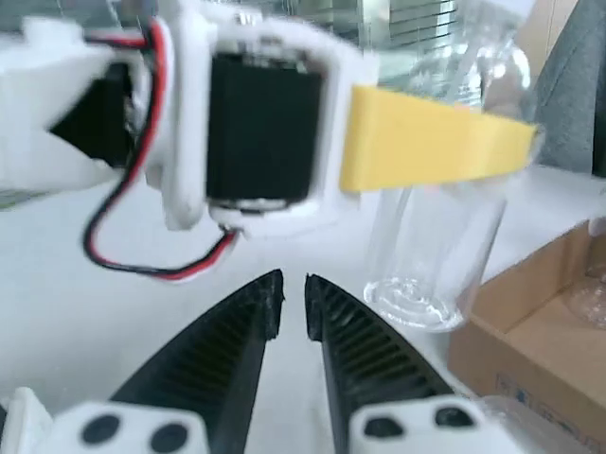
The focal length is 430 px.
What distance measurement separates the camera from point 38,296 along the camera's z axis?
41.3 centimetres

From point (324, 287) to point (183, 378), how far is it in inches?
1.86

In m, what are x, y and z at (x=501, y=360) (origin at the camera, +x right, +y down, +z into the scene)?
(0.111, 0.079, 0.253)

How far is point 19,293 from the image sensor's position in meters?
0.423

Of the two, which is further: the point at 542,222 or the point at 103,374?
the point at 542,222

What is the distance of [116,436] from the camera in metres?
0.070

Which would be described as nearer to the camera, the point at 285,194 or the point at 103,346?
the point at 285,194

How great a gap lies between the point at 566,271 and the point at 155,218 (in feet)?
1.471

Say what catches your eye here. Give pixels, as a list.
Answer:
- held bottle [445,218]

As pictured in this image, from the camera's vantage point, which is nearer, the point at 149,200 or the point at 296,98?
the point at 296,98

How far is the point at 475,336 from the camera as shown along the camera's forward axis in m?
0.265

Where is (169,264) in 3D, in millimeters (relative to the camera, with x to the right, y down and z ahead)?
(-147, 38, 440)

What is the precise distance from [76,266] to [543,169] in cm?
56.8

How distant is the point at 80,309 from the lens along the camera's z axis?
38.9 centimetres

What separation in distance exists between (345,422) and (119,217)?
0.541m

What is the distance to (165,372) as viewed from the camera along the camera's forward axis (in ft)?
0.293

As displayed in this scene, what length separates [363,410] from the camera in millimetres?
79

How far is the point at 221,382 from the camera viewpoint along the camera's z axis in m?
0.089
